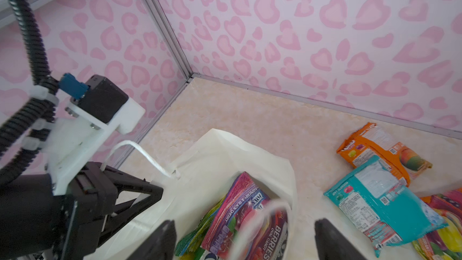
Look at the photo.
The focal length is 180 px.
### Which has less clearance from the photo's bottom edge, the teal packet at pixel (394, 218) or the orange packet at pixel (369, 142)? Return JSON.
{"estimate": "the teal packet"}

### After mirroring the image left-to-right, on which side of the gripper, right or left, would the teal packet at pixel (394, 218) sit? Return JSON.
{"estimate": "left"}

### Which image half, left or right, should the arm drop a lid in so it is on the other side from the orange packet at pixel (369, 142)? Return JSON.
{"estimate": "left"}

